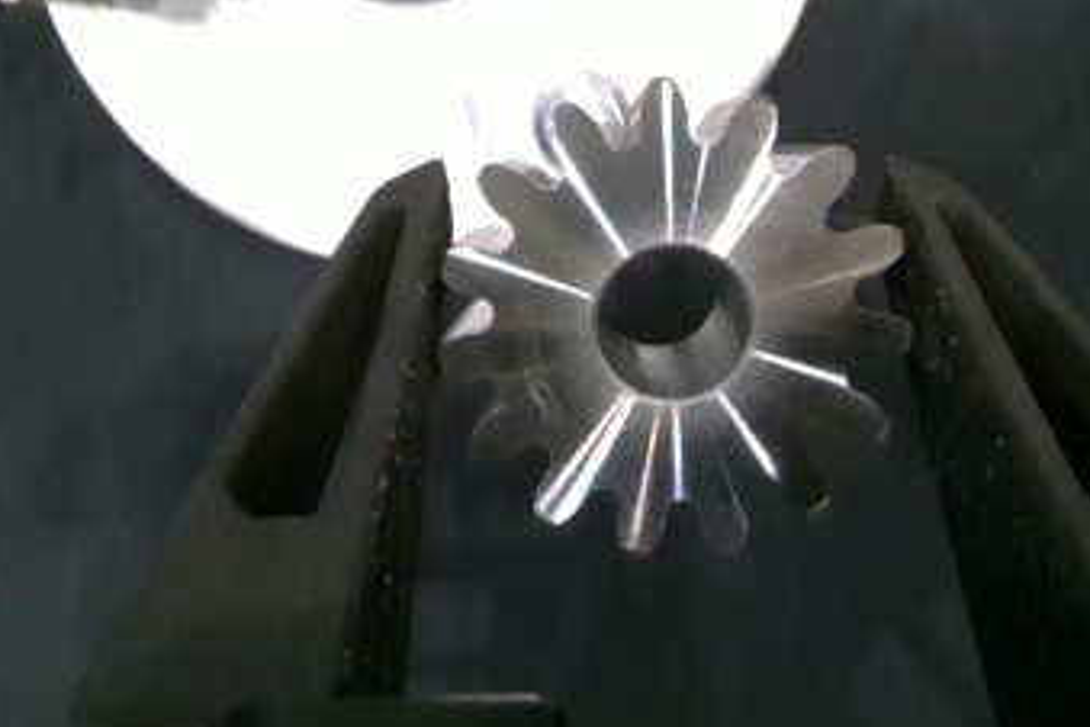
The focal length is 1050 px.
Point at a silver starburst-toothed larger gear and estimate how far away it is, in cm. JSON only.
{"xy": [667, 349], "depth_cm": 11.2}
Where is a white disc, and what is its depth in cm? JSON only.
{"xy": [287, 94], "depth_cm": 18.0}
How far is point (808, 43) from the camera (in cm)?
17.6
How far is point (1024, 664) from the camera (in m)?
0.083
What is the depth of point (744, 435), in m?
0.105
